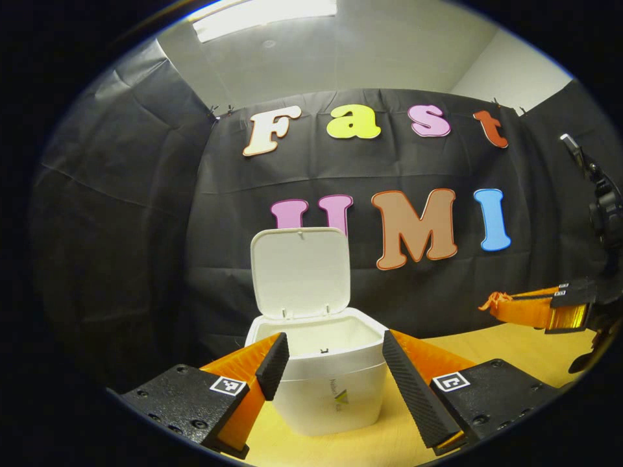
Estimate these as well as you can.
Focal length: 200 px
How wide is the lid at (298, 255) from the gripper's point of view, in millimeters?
192
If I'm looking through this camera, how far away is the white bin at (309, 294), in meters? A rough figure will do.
0.39
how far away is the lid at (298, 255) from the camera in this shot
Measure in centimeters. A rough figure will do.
38
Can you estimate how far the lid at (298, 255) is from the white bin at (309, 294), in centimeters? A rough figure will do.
9
